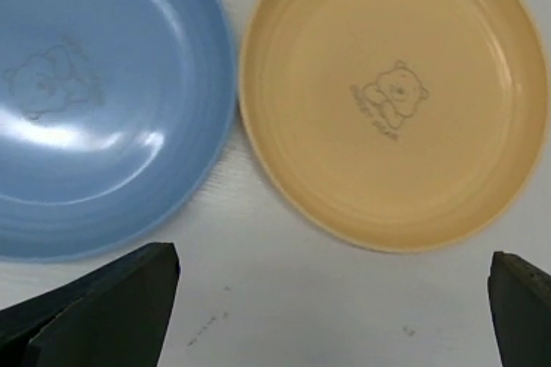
> One statement says the yellow-orange plate seen at x=396, y=85 is right of the image centre; another says it is left. Which should be accepted, the first or the second?
the first
> To centre the blue plate seen at x=43, y=64 in a zoomed-in view, which direction should the image itself be dragged, right or left?
right
> Would the centre of the photo get closer to the blue plate seen at x=43, y=64 if the blue plate seen at x=43, y=64 were nudged slightly rightward?
yes
